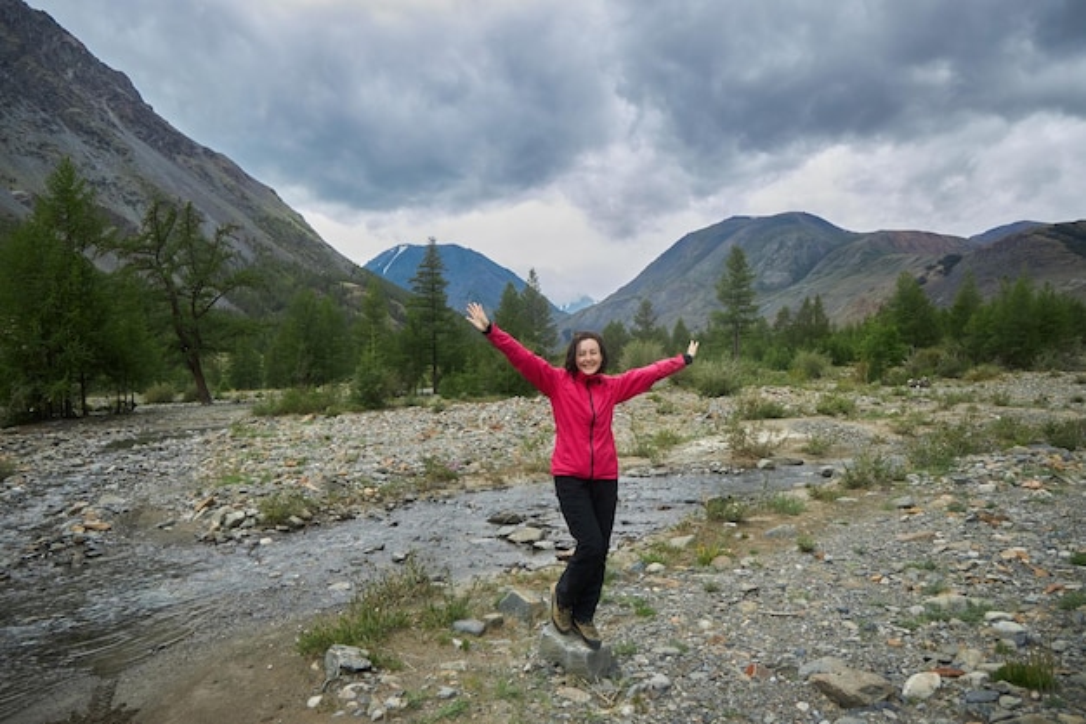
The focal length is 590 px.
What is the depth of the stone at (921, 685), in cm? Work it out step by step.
Edges: (902, 685), (941, 685)
Actual size ≈ 26.1 cm
Size in the image = 941 - 902 = 39 px
Depth = focal length · actual size / size in the image = 590 · 26.1 / 39 = 394.8 cm
